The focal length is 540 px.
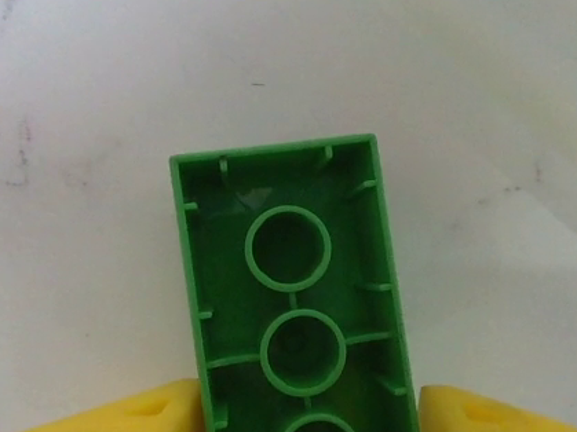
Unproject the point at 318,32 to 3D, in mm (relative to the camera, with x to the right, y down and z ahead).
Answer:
(6, -36, 108)

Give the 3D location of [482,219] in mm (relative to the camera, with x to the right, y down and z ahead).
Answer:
(40, 1, 108)

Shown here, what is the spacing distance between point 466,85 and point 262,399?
0.243 feet

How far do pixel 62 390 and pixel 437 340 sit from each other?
0.071m

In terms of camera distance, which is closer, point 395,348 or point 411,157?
point 395,348

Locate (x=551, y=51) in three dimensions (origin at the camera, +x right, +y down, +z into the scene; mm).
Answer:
(56, -35, 113)

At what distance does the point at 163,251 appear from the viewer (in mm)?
101

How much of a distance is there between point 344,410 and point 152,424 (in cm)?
3.6

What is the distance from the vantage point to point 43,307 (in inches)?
3.86

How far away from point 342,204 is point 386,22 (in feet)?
0.129

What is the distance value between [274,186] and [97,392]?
0.163ft

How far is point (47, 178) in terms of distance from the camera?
0.100m

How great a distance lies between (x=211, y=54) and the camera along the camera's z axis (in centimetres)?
10.6

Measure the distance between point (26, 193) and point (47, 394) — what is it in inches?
1.44

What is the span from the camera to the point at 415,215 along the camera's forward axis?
0.351 feet

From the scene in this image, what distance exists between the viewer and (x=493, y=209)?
0.357 feet

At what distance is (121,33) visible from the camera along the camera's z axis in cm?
10.4

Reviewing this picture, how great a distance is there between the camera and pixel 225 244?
0.321 ft

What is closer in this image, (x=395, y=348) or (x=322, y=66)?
(x=395, y=348)

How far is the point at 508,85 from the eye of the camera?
11.2 centimetres
